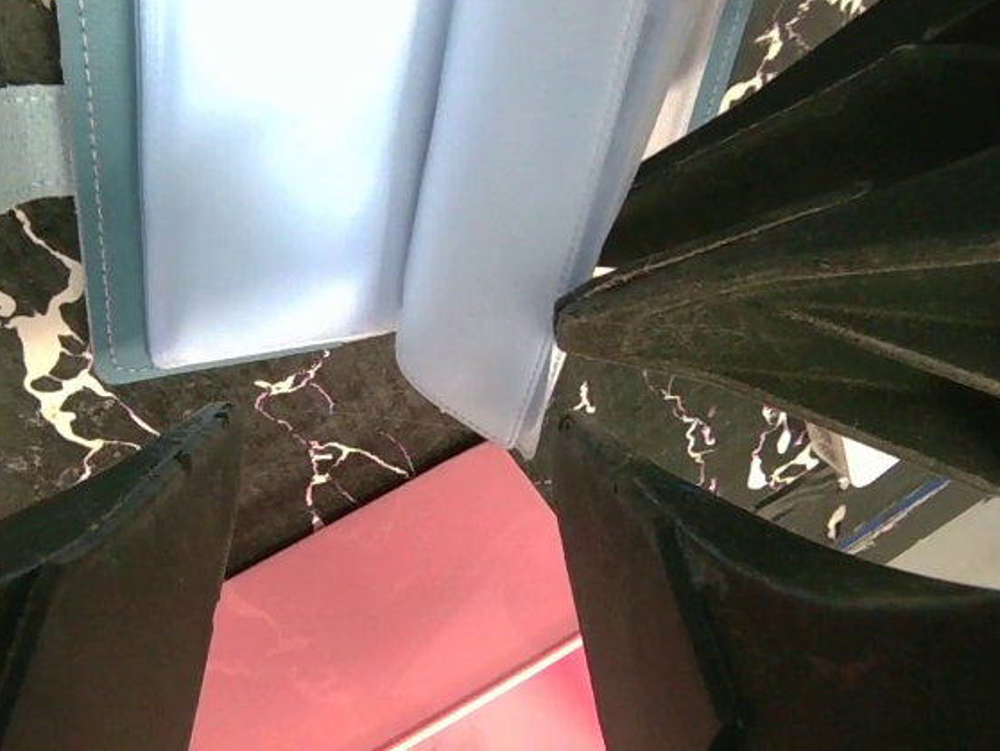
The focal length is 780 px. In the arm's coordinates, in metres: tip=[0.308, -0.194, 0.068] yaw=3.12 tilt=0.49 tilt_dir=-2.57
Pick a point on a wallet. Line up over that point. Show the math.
Wallet: at (384, 74)
Going straight down, the gripper lands at: (323, 312)
Error right in the image ~ 0.015 m
Error up in the image ~ 0.054 m
Image right, in the arm's axes = (cos(yaw), sin(yaw)) = (cos(3.12), sin(3.12)) = (-1.000, 0.022)
Image up, in the arm's axes = (-sin(yaw), cos(yaw)) = (-0.022, -1.000)
Move = error right * image right + error up * image up = 0.015 * (-1.000, 0.022) + 0.054 * (-0.022, -1.000) = (-0.016, -0.054) m
Goal = tip + move = (0.308, -0.194) + (-0.016, -0.054) = (0.292, -0.248) m
Length of the move = sqrt((-0.016)**2 + (-0.054)**2) = 0.056 m
Lined up to begin with (within 0.02 m)? 0.056 >= 0.02, so no
